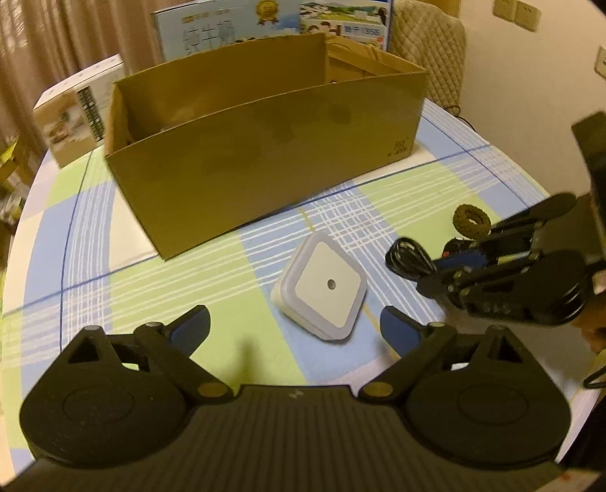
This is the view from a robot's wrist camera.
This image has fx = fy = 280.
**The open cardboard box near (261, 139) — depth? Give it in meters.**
0.217 meters

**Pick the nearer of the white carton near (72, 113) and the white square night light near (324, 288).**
the white square night light

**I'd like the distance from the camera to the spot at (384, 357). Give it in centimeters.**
19.9 centimeters

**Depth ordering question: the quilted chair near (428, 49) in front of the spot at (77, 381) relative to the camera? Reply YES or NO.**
NO

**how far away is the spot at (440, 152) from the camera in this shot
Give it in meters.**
0.369 meters

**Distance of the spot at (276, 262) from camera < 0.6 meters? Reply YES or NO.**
YES

